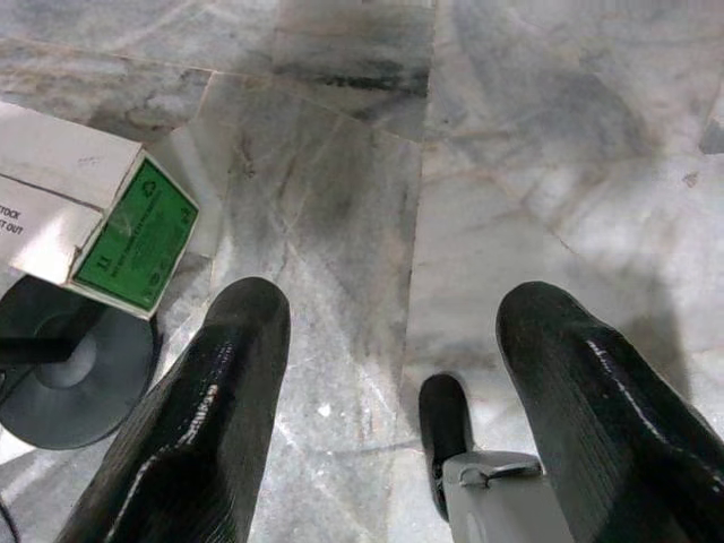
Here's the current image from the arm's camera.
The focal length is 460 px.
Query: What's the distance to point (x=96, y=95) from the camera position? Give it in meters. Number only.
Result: 0.840
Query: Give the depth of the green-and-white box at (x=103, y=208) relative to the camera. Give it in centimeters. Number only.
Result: 58.4
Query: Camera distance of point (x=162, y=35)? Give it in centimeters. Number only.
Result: 84.2
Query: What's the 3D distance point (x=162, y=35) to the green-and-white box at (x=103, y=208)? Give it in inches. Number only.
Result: 17.3
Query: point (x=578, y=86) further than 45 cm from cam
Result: Yep.
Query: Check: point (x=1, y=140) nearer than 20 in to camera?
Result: Nope.
